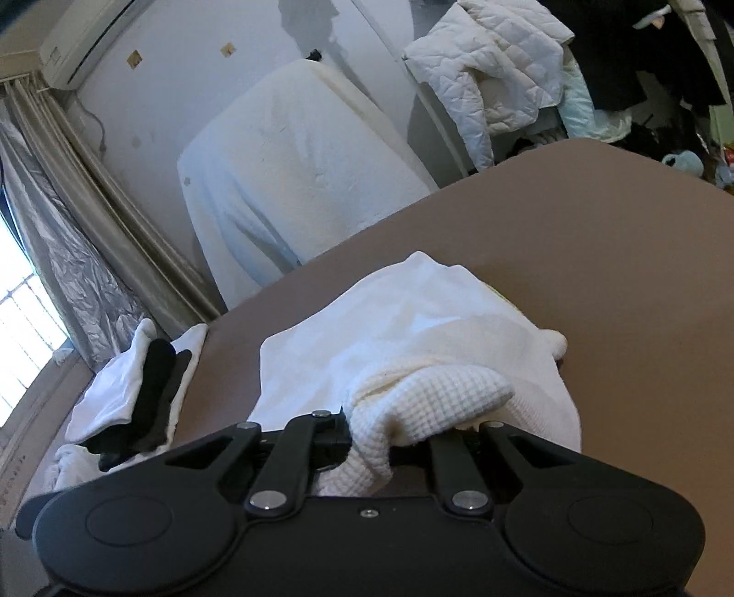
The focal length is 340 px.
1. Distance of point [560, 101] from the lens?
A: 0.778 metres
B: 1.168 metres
A
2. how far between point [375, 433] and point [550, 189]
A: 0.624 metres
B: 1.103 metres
A
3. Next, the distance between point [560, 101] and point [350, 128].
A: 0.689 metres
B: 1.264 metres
A
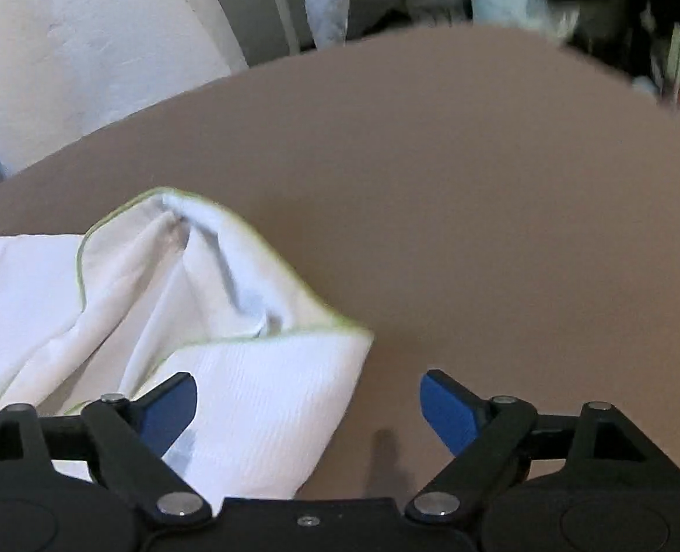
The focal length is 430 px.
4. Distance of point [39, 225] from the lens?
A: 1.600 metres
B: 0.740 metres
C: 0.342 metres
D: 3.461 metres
C
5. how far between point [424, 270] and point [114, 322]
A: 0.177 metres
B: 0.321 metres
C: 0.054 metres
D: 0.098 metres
A
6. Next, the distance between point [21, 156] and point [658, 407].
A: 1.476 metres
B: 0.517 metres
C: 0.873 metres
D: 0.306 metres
C
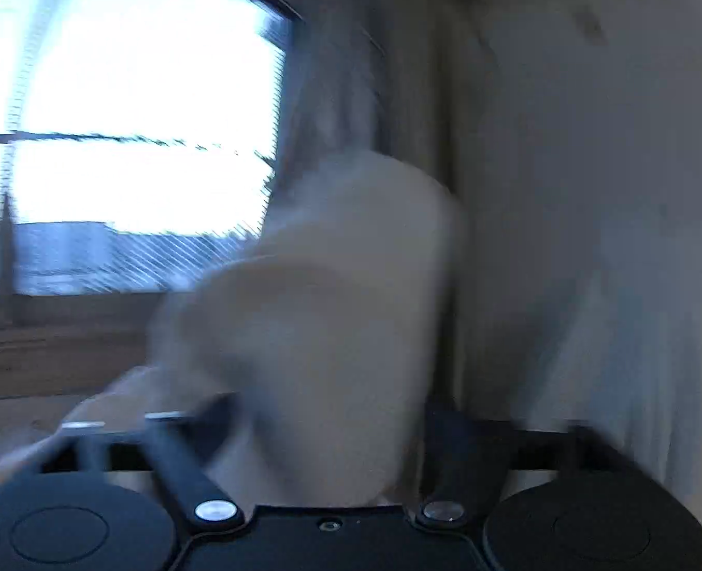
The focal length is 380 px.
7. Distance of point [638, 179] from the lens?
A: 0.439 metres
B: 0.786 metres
B
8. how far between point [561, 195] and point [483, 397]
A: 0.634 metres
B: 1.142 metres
A
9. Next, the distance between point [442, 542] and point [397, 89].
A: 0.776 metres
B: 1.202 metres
B
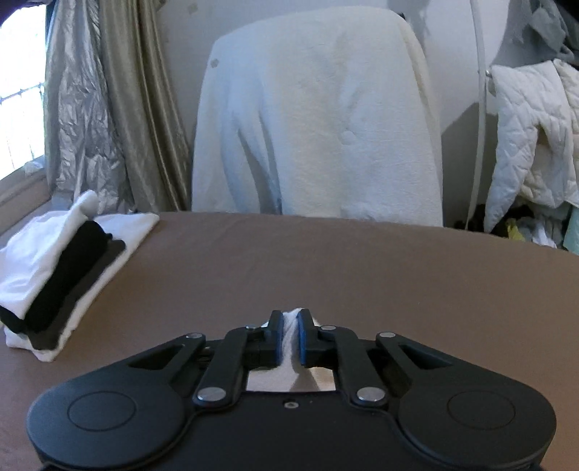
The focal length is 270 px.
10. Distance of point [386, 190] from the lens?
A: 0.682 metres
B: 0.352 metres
A
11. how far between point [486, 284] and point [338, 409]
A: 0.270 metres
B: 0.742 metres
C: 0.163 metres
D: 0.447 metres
D
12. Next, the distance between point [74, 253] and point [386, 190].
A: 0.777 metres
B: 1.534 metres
A
